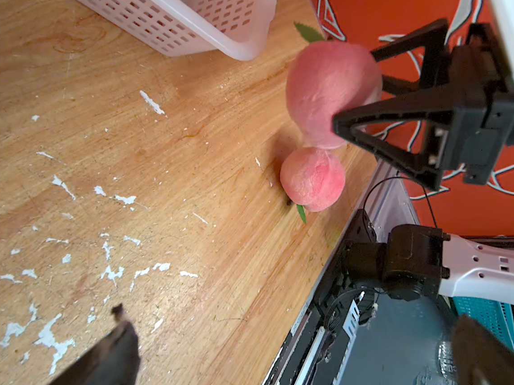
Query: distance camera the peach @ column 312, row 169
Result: ~14.2 inches
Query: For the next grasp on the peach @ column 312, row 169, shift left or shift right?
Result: right
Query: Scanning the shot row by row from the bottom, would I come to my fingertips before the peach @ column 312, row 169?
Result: yes
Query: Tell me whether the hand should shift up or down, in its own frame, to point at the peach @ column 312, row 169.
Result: down
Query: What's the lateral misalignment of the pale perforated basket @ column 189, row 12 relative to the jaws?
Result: left by 2.6 inches
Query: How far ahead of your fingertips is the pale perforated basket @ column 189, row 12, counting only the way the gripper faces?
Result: ~6.8 inches
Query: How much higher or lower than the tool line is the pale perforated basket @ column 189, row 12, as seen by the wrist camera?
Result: up by 3.2 inches
